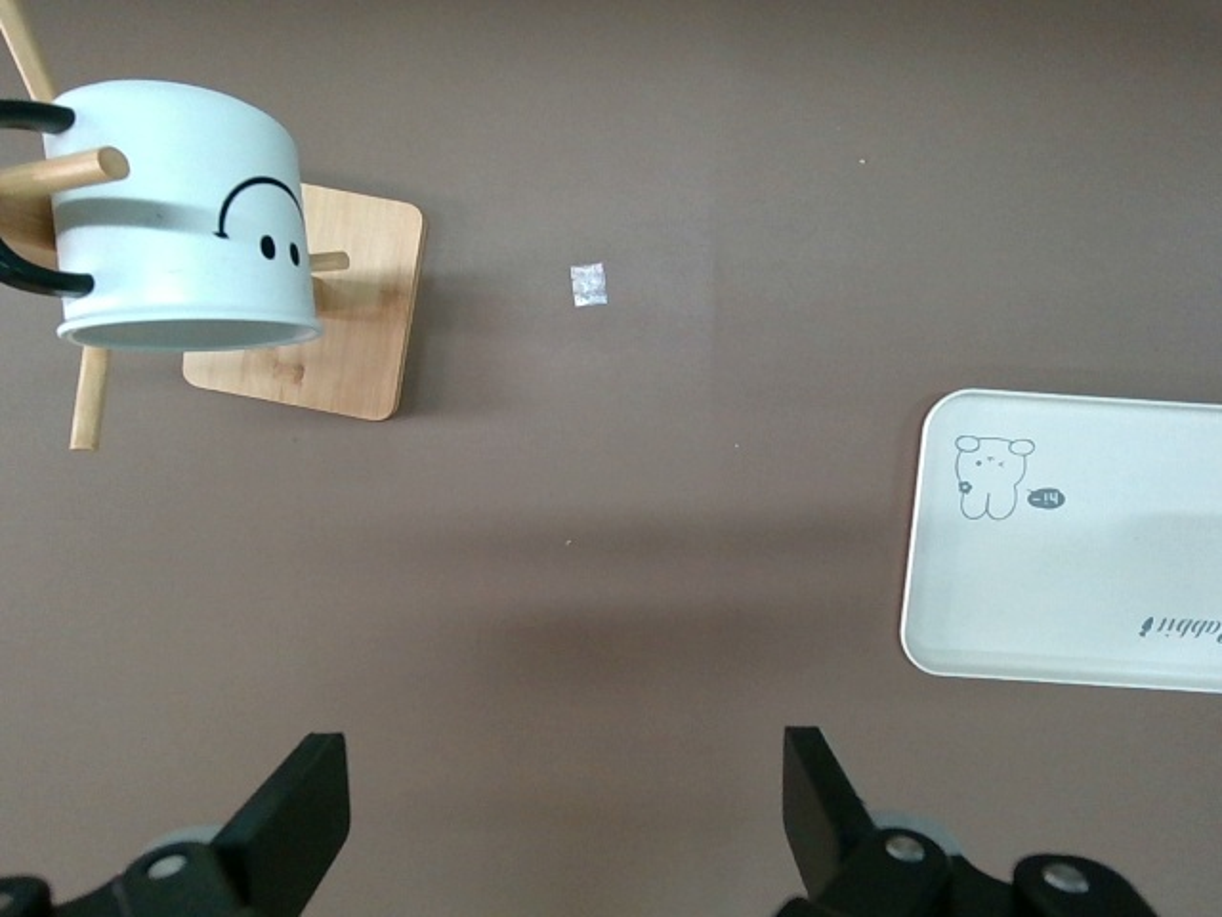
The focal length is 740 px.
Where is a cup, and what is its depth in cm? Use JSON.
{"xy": [184, 256], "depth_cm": 26.8}
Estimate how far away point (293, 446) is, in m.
0.566
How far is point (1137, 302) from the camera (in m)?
0.544
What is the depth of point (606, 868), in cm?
59.9
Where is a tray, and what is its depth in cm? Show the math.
Location: (1066, 543)
Edge pixels: (1059, 680), (1077, 398)
Size in pixels = sqrt((1077 - 1059)^2 + (680 - 398)^2) = 283 px
True size: about 21.9 cm
Distance = focal length * true size / size in pixels = 740 * 21.9 / 283 = 57.3 cm
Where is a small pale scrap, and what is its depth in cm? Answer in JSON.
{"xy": [587, 276], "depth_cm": 54.9}
